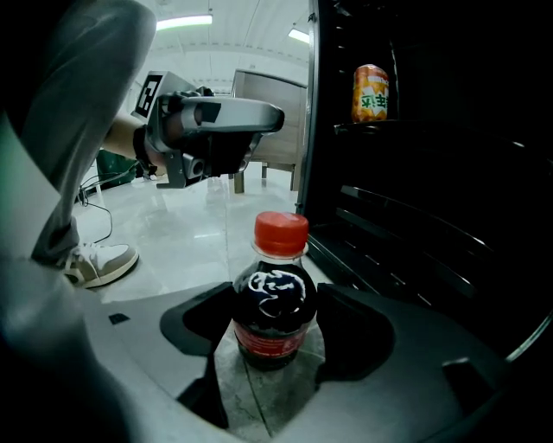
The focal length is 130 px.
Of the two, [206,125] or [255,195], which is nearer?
[206,125]

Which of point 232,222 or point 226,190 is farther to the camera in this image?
point 226,190

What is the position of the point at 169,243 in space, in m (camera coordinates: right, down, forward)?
(-0.276, 0.062, 0.277)

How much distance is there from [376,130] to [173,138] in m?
0.266

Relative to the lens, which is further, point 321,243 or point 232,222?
point 232,222

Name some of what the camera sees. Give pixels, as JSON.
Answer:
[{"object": "soda bottle", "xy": [275, 304]}, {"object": "fridge shelves", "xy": [415, 226]}, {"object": "can", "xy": [371, 94]}]

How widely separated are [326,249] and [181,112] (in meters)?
0.265

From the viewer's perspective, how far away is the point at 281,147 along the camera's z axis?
2.576 feet

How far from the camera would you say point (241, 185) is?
77.8 centimetres

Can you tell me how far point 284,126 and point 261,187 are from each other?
45.9 cm

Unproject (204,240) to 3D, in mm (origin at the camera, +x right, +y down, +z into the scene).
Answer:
(-188, 54, 309)

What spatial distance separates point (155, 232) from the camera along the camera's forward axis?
31.2 cm

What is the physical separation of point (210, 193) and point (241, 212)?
0.375 meters

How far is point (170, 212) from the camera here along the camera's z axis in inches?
17.49

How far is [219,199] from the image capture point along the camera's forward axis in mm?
628

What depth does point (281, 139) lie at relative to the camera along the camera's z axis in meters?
0.763

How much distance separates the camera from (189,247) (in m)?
0.273

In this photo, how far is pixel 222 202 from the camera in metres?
0.581
